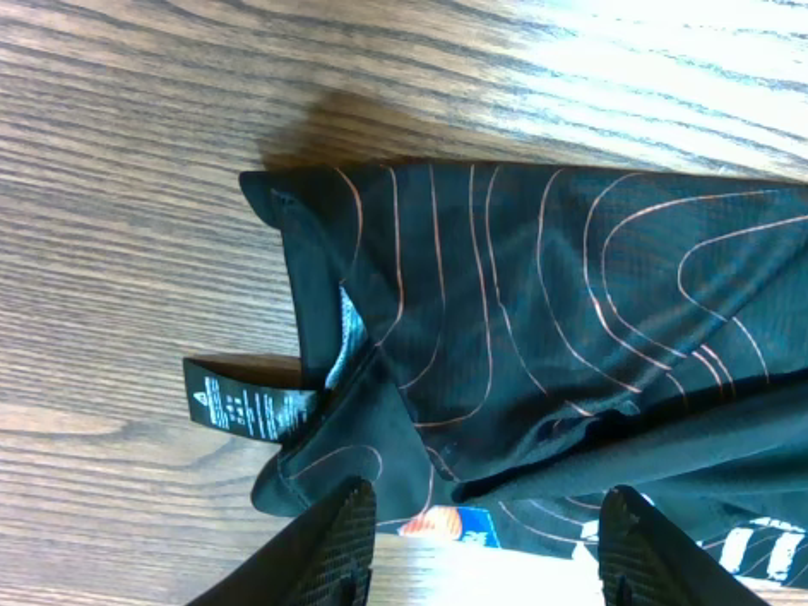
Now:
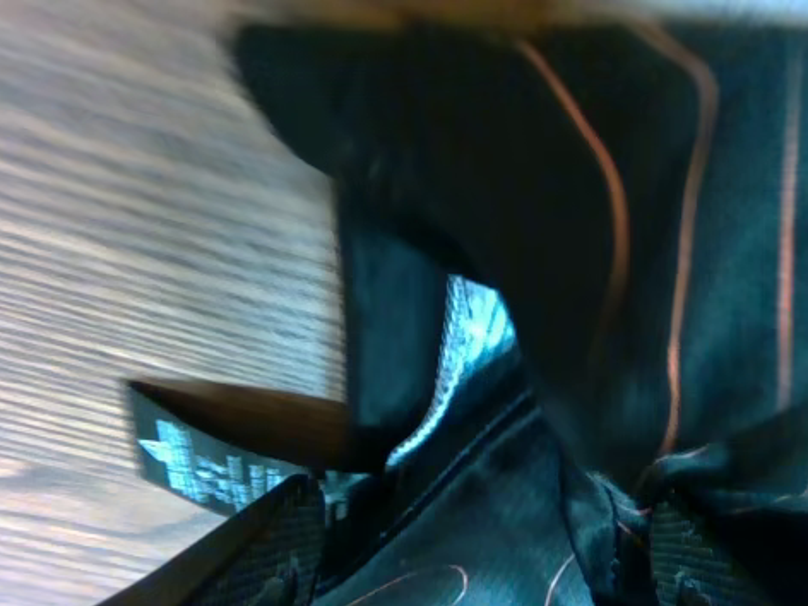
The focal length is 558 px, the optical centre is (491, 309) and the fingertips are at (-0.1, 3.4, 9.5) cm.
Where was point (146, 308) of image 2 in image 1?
[198, 316]
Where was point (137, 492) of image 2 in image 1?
[190, 433]
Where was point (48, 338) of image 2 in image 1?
[146, 338]
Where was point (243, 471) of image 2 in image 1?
[252, 399]
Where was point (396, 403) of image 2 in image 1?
[325, 353]
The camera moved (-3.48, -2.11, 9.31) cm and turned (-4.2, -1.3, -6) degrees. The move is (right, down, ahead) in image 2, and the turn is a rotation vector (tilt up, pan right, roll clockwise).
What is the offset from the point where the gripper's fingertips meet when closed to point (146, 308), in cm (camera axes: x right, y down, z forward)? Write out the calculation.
In image 1: (198, 316)
Lens distortion: small
Corrected for the turn = (198, 316) rotated by (4.2, 1.3, 6) degrees = (216, 245)
Shift in x = 216 - 146 = 70 px
Pixels from centre = 216 - 491 = -275 px
Depth = (focal length × move right - pixels from centre × move ahead) / shift = (558 × (-3.48) - (-275) × 9.31) / 70 = (-1941.84 - (-2560.25)) / 70 = 618.41 / 70 = 8.8 cm
Right of the camera = (x - centre x) × depth / focal length = (146 - 491) × 8.8 / 558 = -5.4 cm
Down from the camera = (y - centre y) × depth / focal length = (308 - 309) × 8.8 / 558 = 0.0 cm
From the fingertips = (right, down, depth) - fingertips = (-5.4, 0.0, 8.8) - (-0.1, 3.4, 9.5) = (-5.3, -3.4, -0.7) cm
If I closed now, would that point be between the fingertips? no
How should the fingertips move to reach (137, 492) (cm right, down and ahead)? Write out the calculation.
In image 1: (190, 433)
Lens distortion: small
Corrected for the turn = (190, 433) rotated by (4.2, 1.3, 6) degrees = (201, 359)
Shift in y = 359 - 492 = -133 px
Pixels from centre = 359 - 309 = 50 px
Depth = (focal length × move down - pixels from centre × move ahead) / shift = (558 × (-2.11) - 50 × 9.31) / (-133) = (-1177.38 - 465.5) / (-133) = -1642.88 / (-133) = 12.4 cm
Right of the camera = (x - centre x) × depth / focal length = (137 - 491) × 12.4 / 558 = -7.9 cm
Down from the camera = (y - centre y) × depth / focal length = (492 - 309) × 12.4 / 558 = 4.1 cm
From the fingertips = (right, down, depth) - fingertips = (-7.9, 4.1, 12.4) - (-0.1, 3.4, 9.5) = (-7.8, 0.7, 2.9) cm
If I closed now, would that point be between the fingertips? no
